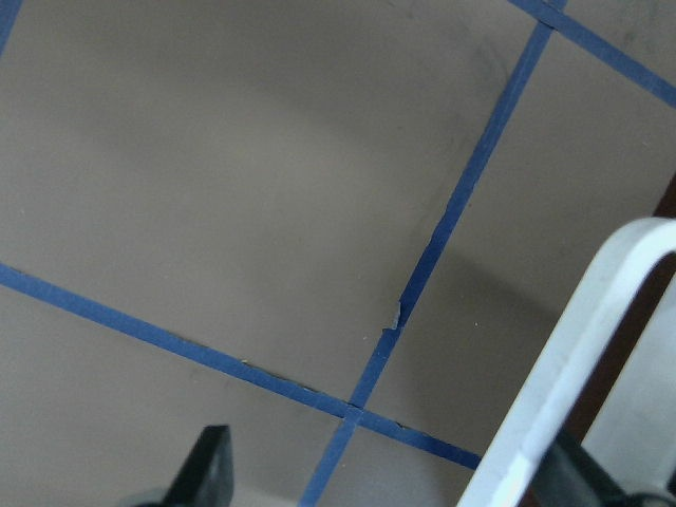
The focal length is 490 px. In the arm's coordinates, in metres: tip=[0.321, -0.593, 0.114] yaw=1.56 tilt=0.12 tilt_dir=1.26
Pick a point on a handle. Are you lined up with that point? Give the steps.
Handle: pixel (571, 359)
Going straight down, the gripper lands at: (338, 333)
Gap right in the picture ≈ 0.054 m
Gap up in the picture ≈ 0.030 m (as if seen from straight overhead; perspective puts the point's pixel below the landing spot)
Picture right, in the arm's axes = (cos(yaw), sin(yaw)) = (cos(1.56), sin(1.56)) = (0.011, 1.000)
Picture up, in the arm's axes = (-sin(yaw), cos(yaw)) = (-1.000, 0.011)
Move = gap right · picture right + gap up · picture up = 0.054 · (0.011, 1.000) + 0.030 · (-1.000, 0.011) = (-0.029, 0.054) m
New position = tip + move = (0.321, -0.593) + (-0.029, 0.054) = (0.292, -0.539) m
Distance to move = √((-0.029)² + 0.054²) = 0.061 m
Lined up (within 0.02 m)? 0.061 ≥ 0.02, so no
